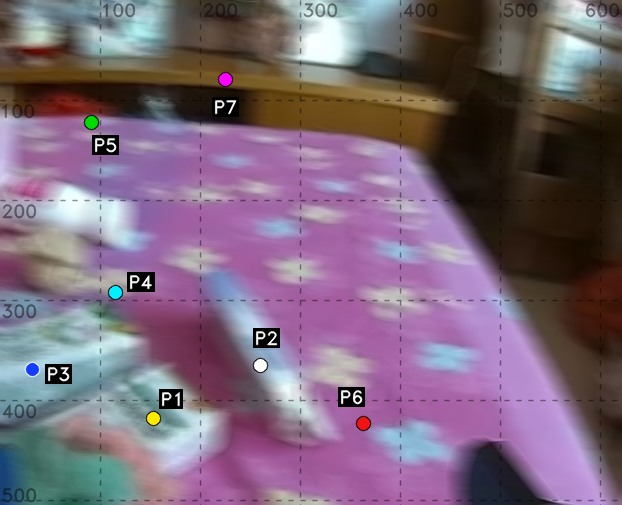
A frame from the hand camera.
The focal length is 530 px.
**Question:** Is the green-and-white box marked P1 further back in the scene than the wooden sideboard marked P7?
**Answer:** no

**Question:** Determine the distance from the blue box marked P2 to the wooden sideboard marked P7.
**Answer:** 125.3 cm

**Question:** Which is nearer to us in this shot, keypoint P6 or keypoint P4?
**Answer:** keypoint P6

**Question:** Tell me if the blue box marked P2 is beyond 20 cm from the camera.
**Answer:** yes

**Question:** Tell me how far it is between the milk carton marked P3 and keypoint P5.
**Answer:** 58.4 cm

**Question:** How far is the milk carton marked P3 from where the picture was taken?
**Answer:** 24.3 cm

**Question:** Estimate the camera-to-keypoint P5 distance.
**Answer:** 73.4 cm

